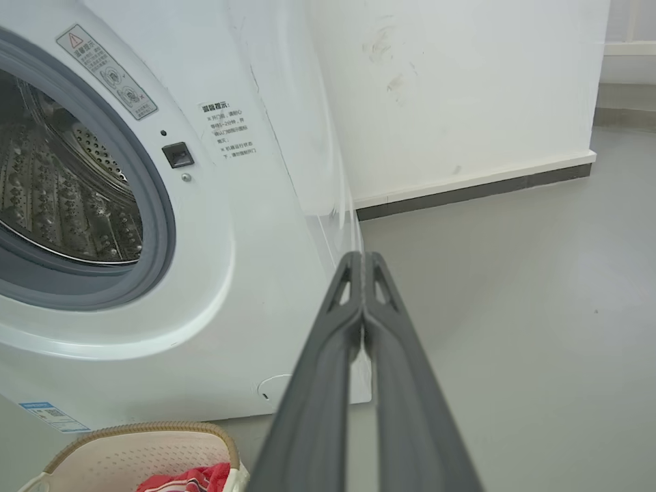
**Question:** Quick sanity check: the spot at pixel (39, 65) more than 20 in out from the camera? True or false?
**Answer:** False.

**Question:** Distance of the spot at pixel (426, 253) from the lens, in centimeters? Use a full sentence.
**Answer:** The camera is separated from the spot at pixel (426, 253) by 86.4 cm.

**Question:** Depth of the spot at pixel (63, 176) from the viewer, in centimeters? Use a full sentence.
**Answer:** The spot at pixel (63, 176) appears at a camera distance of 72.7 cm.

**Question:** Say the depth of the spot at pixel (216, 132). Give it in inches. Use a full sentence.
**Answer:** The depth of the spot at pixel (216, 132) is 11.8 in.

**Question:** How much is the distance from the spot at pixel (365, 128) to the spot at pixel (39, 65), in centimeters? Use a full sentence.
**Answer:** A string stretched from the spot at pixel (365, 128) to the spot at pixel (39, 65) would measure 71.8 cm.

